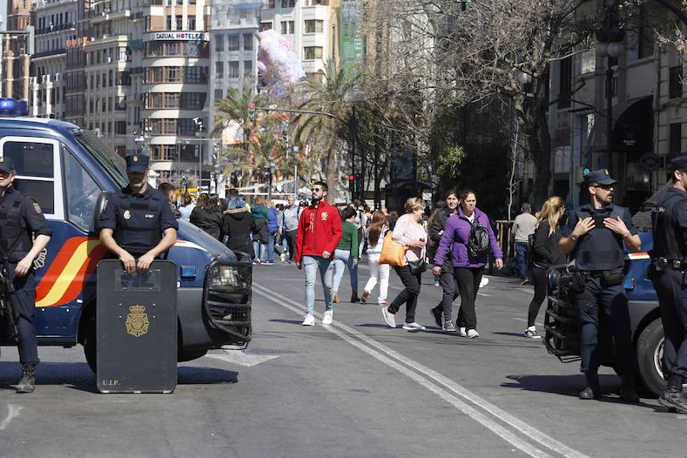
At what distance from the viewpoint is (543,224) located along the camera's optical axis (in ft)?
60.2

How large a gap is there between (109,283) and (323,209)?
8.14 m

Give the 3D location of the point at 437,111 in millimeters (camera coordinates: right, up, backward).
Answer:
(3381, 4210, -56143)

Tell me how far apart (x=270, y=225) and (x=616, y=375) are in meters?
27.7

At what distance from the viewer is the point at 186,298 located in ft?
39.8

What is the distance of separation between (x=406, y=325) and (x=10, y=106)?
7515 millimetres

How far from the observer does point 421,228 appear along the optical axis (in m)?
19.9

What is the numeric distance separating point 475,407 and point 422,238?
8.65m

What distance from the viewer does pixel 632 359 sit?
11.7 m

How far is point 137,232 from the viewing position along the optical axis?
11.8 m

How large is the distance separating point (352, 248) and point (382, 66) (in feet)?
102

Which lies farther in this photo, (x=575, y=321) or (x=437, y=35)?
(x=437, y=35)

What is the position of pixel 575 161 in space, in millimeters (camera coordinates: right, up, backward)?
(7747, 2257, -52194)

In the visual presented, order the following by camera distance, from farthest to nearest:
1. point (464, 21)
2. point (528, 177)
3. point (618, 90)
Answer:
point (528, 177), point (618, 90), point (464, 21)

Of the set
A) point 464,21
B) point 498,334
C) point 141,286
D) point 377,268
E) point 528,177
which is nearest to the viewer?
point 141,286

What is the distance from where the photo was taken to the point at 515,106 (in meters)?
41.1

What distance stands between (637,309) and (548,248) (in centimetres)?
632

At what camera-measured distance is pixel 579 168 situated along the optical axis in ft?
168

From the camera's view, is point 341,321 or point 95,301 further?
point 341,321

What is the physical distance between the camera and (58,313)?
12065mm

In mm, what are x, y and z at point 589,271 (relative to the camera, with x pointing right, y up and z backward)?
(1841, -316, -11661)

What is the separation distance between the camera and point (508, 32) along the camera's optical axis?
128 feet

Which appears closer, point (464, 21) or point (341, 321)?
point (341, 321)
